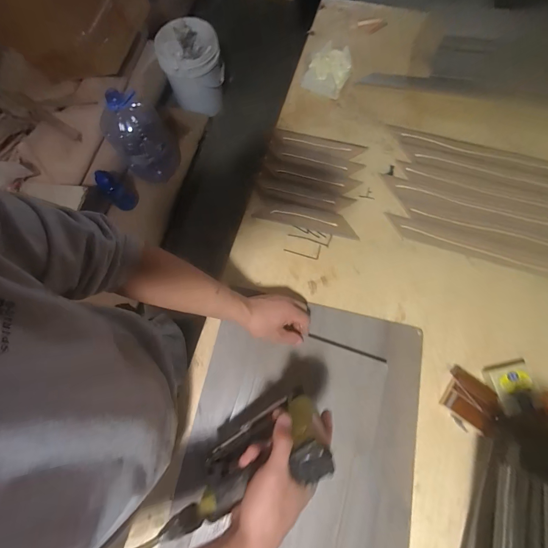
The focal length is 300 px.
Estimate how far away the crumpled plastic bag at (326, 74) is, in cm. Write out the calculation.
Opposite edges: (345, 46), (324, 97)
Actual size ≈ 13.4 cm
Apparent size = √((345 - 324)² + (97 - 46)²) = 55 px
Depth = focal length · actual size / apparent size = 300 · 13.4 / 55 = 73.1 cm
